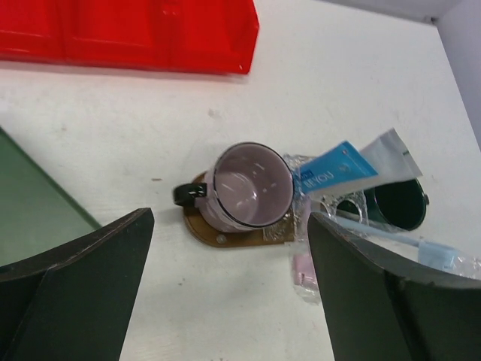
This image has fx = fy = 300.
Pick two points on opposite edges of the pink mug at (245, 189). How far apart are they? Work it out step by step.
Physical span ≈ 11.2 cm
Endpoints: (205, 220), (284, 161)
Span in the image = √((284 - 205)² + (220 - 161)²) = 99 px
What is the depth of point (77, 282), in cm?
8.3
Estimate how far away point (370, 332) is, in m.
0.078
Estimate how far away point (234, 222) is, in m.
0.289
